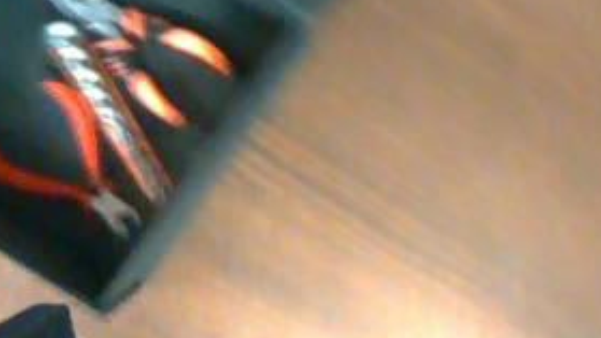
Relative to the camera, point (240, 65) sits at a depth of 44.9 cm.
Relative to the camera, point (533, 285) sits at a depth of 45.8 cm.
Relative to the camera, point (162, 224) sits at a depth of 39.4 cm.
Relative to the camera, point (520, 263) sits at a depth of 45.8 cm.
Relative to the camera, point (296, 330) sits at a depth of 45.7 cm.
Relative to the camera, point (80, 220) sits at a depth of 44.5 cm.
